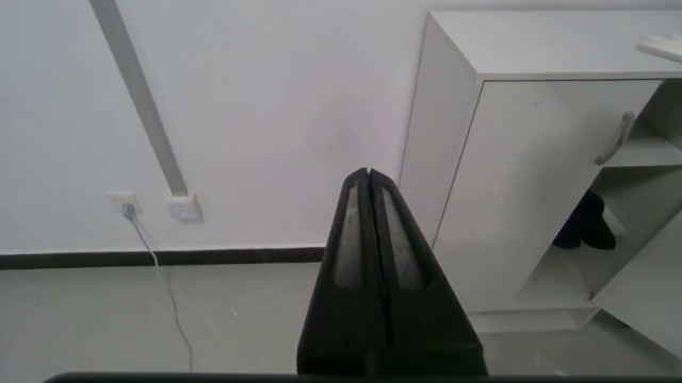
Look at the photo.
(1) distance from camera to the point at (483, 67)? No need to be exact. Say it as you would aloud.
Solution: Forty-one centimetres
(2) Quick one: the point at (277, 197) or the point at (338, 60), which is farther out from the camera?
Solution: The point at (277, 197)
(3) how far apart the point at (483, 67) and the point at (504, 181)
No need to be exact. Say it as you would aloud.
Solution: Nineteen centimetres
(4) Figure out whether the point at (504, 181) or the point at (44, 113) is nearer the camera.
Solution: The point at (504, 181)
